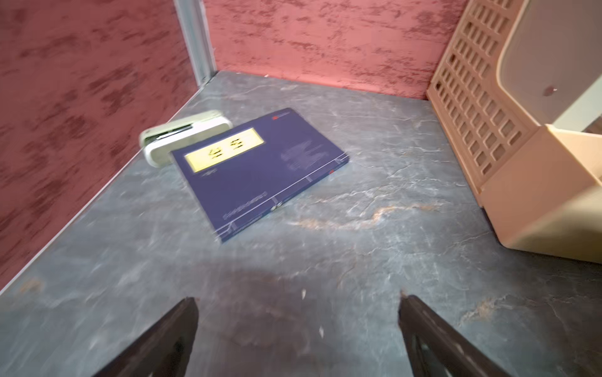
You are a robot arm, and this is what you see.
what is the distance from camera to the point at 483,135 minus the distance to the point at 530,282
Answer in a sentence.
Measured from the camera, the point at 483,135 sits behind the point at 530,282 by 59 millimeters.
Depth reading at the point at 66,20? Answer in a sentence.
Along the camera's viewing axis, the point at 66,20 is 233 millimeters out.
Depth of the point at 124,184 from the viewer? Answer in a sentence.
In this image, the depth of the point at 124,184 is roughly 244 millimeters.
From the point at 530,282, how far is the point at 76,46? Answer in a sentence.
The distance of the point at 530,282 from the point at 76,46 is about 536 millimeters.
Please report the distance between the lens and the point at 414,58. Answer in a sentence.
The point at 414,58 has a depth from the camera of 400 millimeters.
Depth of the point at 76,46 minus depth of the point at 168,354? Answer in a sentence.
Subtracting the depth of the point at 168,354 from that of the point at 76,46 gives 170 millimeters.
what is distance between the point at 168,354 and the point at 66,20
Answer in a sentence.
Measured in 3D, the distance from the point at 168,354 to the point at 66,20 is 348 millimeters.
